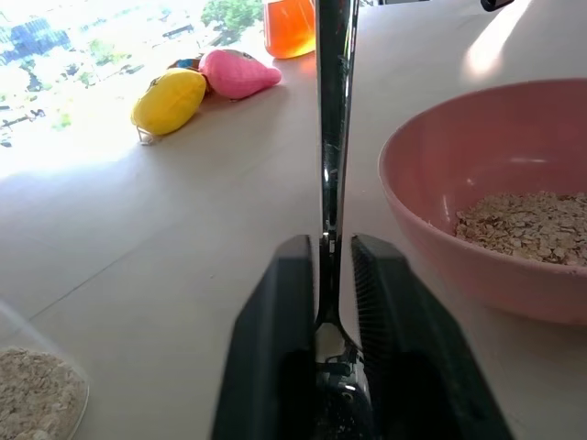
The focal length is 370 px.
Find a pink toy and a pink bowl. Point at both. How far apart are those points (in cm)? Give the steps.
Pink toy: pixel (235, 75), depth ≈ 43.2 cm
Pink bowl: pixel (438, 144), depth ≈ 18.3 cm
Gap across the image ≈ 19.7 cm
Depth gap = 43.2 − 18.3 = 24.9 cm
Total distance = √(gap across the image² + depth gap²) = √(19.7² + 24.9²) = 31.8 cm
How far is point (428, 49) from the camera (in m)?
0.41
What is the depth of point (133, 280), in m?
0.22
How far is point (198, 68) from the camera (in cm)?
47.0
